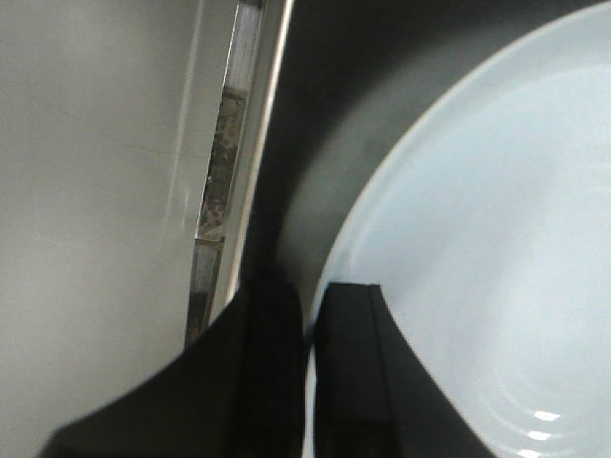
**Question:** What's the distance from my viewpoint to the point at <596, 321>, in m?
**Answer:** It's 0.151 m away.

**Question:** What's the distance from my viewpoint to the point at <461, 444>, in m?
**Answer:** It's 0.067 m away.

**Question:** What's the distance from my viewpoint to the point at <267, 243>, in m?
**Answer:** It's 0.121 m away.

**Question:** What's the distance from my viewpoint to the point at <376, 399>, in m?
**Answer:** It's 0.076 m away.

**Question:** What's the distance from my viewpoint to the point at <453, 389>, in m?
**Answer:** It's 0.148 m away.

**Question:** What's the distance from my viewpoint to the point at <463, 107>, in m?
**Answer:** It's 0.127 m away.

